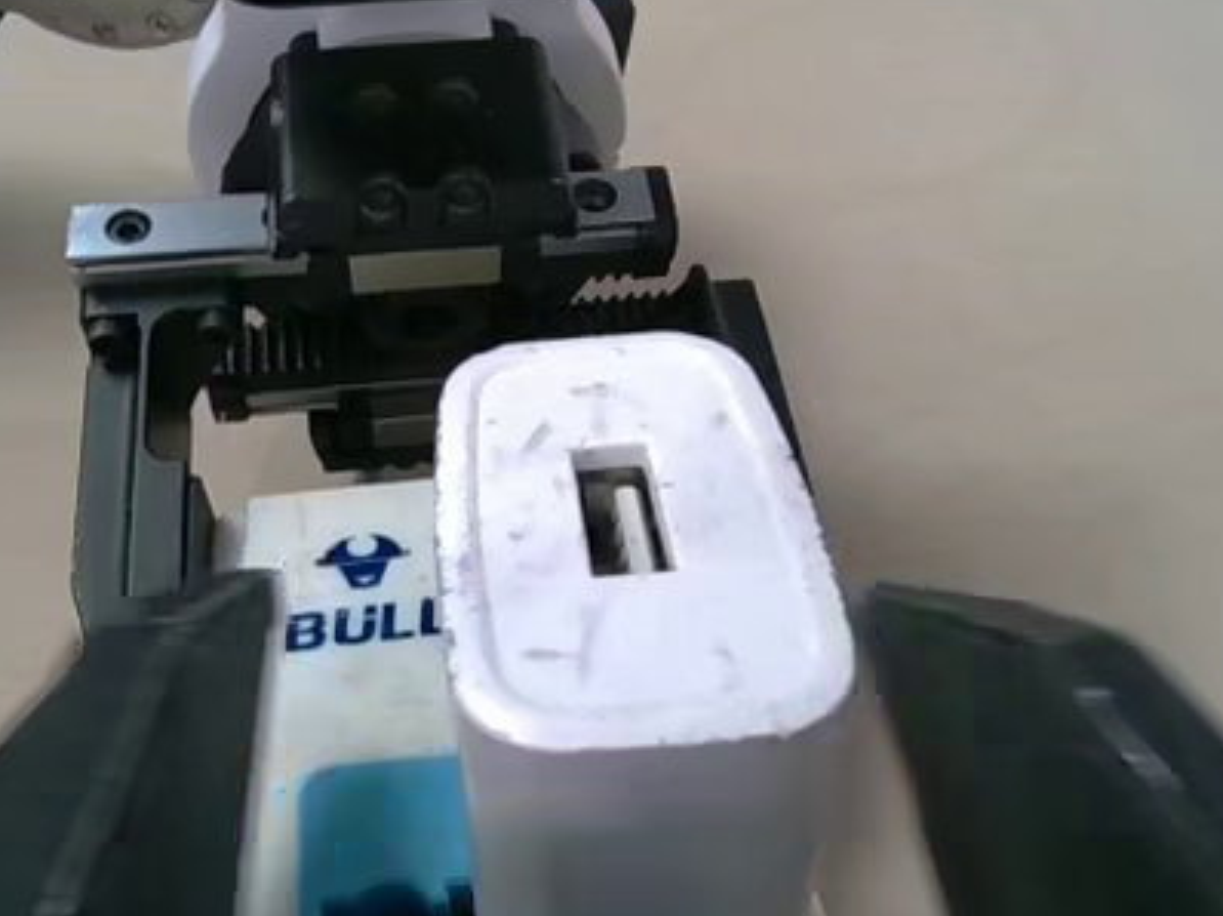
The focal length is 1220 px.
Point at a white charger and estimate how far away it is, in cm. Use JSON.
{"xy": [643, 607], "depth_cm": 8.5}
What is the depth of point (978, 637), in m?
0.090
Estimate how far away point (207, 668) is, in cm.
9.0
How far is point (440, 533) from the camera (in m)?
0.089
